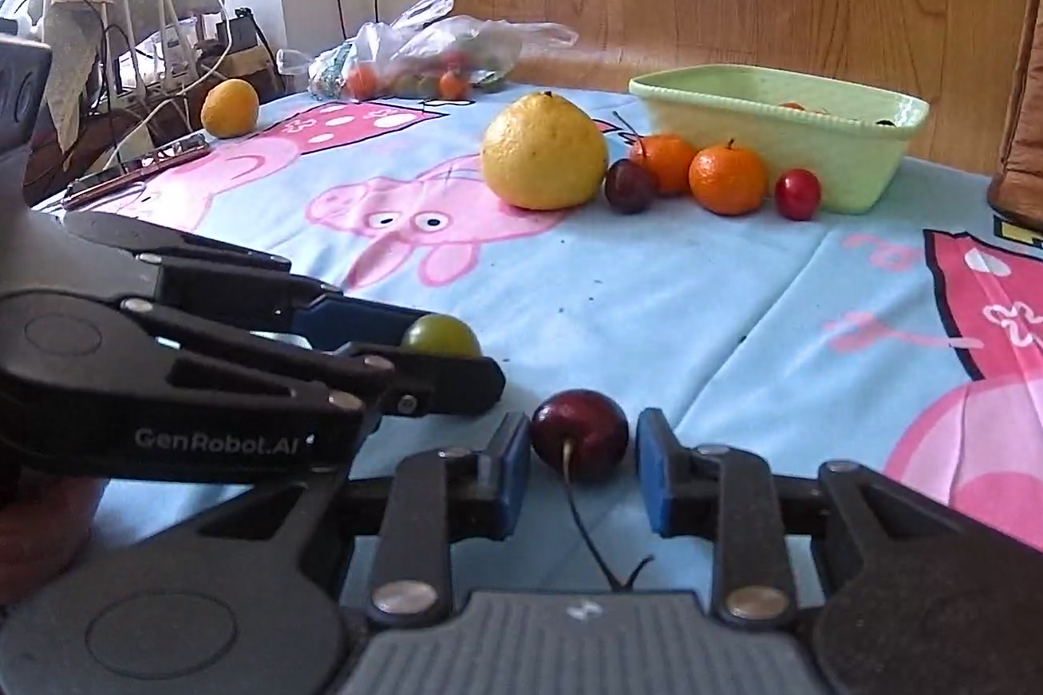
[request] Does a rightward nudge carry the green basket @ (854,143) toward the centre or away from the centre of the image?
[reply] away from the centre
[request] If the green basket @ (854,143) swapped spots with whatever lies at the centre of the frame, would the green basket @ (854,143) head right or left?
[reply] left
